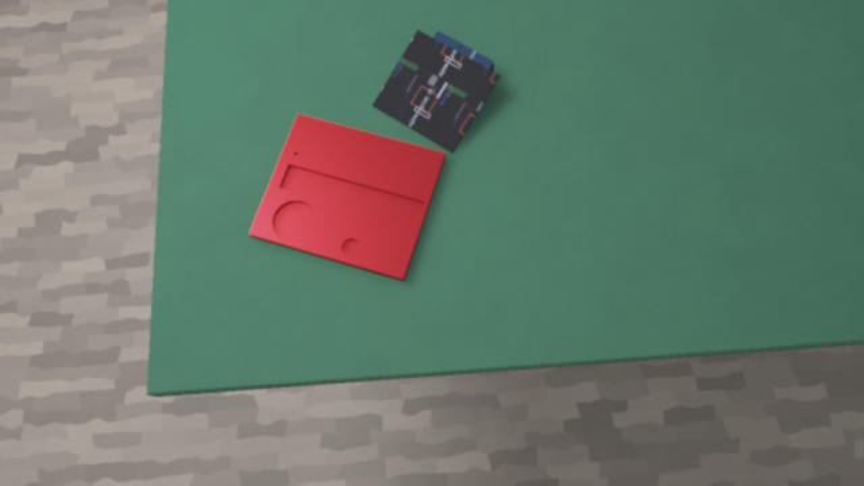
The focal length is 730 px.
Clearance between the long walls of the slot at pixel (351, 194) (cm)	3.4 cm
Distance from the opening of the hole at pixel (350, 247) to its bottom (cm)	0.7 cm
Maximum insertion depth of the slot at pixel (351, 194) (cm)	0.9 cm
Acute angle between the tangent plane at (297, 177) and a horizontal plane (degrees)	1°
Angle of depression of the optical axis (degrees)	72°
